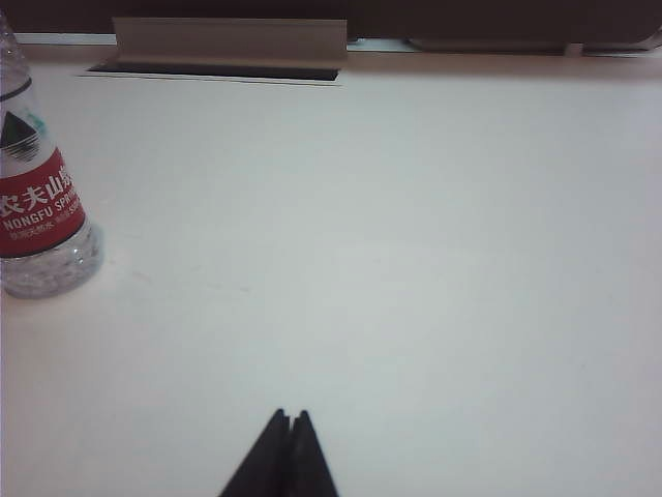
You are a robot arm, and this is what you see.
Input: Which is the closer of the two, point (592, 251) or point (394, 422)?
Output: Point (394, 422)
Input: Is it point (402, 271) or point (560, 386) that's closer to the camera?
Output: Point (560, 386)
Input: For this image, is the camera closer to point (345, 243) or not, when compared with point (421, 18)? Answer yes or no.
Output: Yes
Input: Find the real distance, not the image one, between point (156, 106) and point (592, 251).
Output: About 0.500 meters
